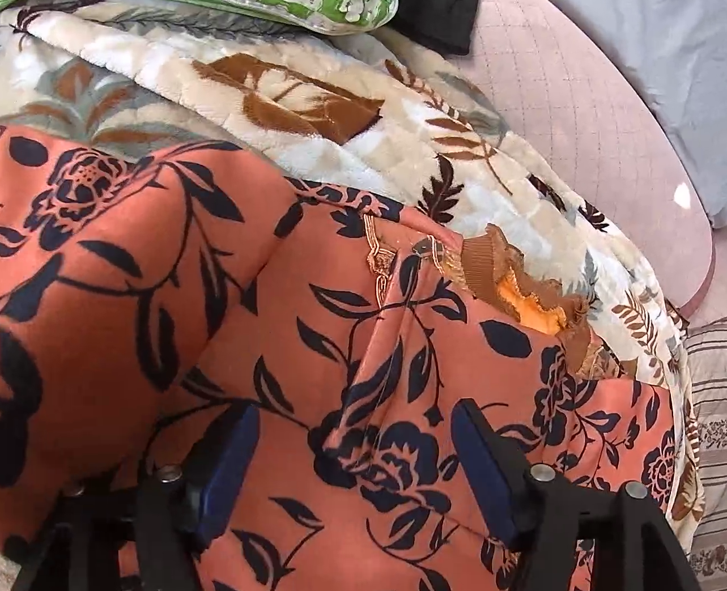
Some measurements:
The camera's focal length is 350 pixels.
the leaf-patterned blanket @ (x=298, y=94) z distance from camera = 8.1 in
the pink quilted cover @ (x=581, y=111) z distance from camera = 12.9 in
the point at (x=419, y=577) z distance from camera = 4.9 in
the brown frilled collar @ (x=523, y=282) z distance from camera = 9.6 in
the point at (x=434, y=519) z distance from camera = 5.7 in
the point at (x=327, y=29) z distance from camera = 8.8 in
